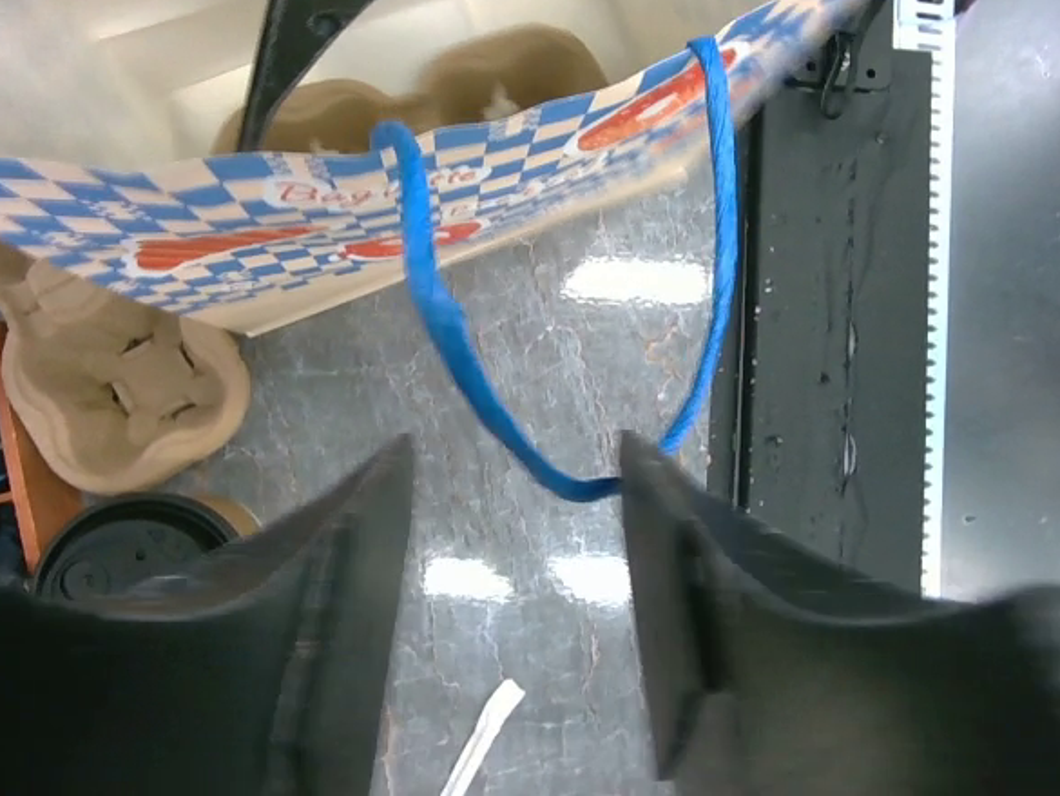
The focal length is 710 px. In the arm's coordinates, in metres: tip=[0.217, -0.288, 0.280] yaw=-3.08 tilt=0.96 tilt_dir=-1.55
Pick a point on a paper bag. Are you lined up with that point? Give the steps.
Paper bag: at (96, 44)
Going straight down, the gripper lands at: (494, 431)
Offset right in the image ≈ -0.188 m
Offset up in the image ≈ 0.183 m
Image right, in the arm's axes = (cos(yaw), sin(yaw)) = (cos(-3.08), sin(-3.08)) = (-0.998, -0.062)
Image up, in the arm's axes = (-sin(yaw), cos(yaw)) = (0.062, -0.998)
Move = offset right × image right + offset up × image up = -0.188 × (-0.998, -0.062) + 0.183 × (0.062, -0.998) = (0.199, -0.171) m
Goal = tip + move = (0.217, -0.288) + (0.199, -0.171) = (0.416, -0.459) m
Length of the move = √(0.199² + (-0.171)²) = 0.262 m
Lined up (within 0.02 m)? 0.262 ≥ 0.02, so no
